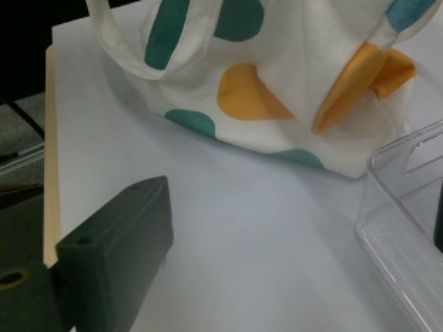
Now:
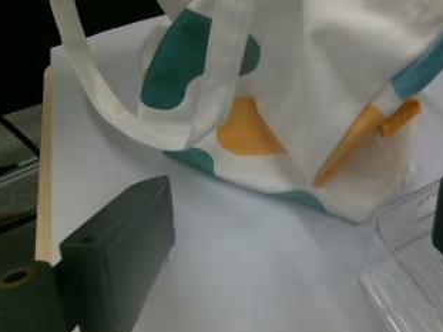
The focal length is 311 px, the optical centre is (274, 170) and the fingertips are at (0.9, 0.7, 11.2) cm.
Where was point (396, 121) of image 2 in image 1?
[391, 85]
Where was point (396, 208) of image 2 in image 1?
[390, 151]
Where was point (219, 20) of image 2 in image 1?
out of view
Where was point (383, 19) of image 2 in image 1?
out of view
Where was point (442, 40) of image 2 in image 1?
out of view
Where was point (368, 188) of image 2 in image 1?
[364, 145]
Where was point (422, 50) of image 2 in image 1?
out of view
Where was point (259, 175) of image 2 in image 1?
[260, 137]
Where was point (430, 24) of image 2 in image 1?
out of view
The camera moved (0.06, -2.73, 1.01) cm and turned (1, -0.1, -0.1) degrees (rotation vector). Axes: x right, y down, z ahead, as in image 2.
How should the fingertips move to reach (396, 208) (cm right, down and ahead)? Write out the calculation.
In image 1: (390, 151)
Lens distortion: small
Corrected for the turn = (390, 151) rotated by (-1, 0.1, 0.1) degrees = (391, 157)
Shift in y = 157 − 208 = -51 px
Pixels from centre = 157 − 170 = -13 px
Depth = (focal length × move down − pixels from centre × move ahead) ÷ shift = (311 × (-2.73) − (-13) × 1.01) ÷ (-51) = (-849.03 − (-13.13)) ÷ (-51) = -835.9 ÷ (-51) = 16.4 cm
Right of the camera = (x − centre x) × depth ÷ focal length = (396 − 274) × 16.4 ÷ 311 = 6.4 cm
Down from the camera = (y − centre y) × depth ÷ focal length = (208 − 170) × 16.4 ÷ 311 = 2.0 cm
From the fingertips = (right, down, depth) − fingertips = (6.4, 2.0, 16.4) − (0.9, 0.7, 11.2) = (5.5, 1.3, 5.2) cm
Would the fingertips close on that exact spot? no
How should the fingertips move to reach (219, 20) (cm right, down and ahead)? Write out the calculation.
In image 1: out of view, so can't triangulate
Depth ≈ 16.6 cm
Right of the camera = (x − centre x) × depth ÷ focal length = (219 − 274) × 16.6 ÷ 311 = -2.9 cm
Down from the camera = (y − centre y) × depth ÷ focal length = (20 − 170) × 16.6 ÷ 311 = -8.0 cm
From the fingertips = (right, down, depth) − fingertips = (-2.9, -8.0, 16.6) − (0.9, 0.7, 11.2) = (-3.8, -8.7, 5.4) cm
Would the fingertips close on that exact spot? no
